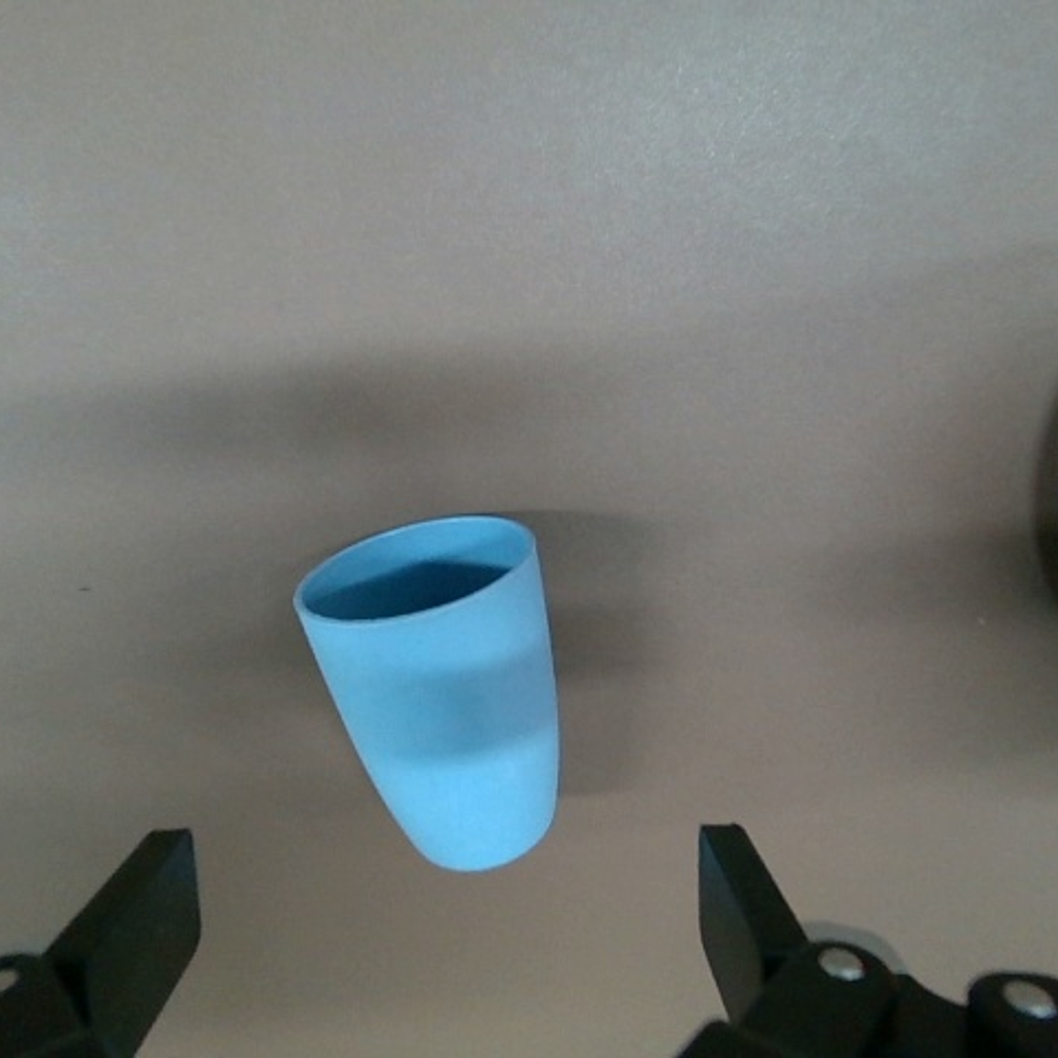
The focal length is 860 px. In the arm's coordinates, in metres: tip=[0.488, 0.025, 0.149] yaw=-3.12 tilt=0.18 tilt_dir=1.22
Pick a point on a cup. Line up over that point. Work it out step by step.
Cup: pixel (424, 622)
Where the gripper would land: (489, 633)
Error right in the picture ≈ -0.019 m
Error up in the picture ≈ 0.006 m
Picture right, in the arm's axes = (cos(yaw), sin(yaw)) = (cos(-3.12), sin(-3.12)) = (-1.000, -0.022)
Picture up, in the arm's axes = (-sin(yaw), cos(yaw)) = (0.022, -1.000)
Move = error right · picture right + error up · picture up = -0.019 · (-1.000, -0.022) + 0.006 · (0.022, -1.000) = (0.019, -0.006) m
Goal = tip + move = (0.488, 0.025) + (0.019, -0.006) = (0.507, 0.019) m
Length of the move = √(0.019² + (-0.006)²) = 0.01992 m
Lined up to begin with (within 0.02 m)? 0.01992 < 0.02, so yes
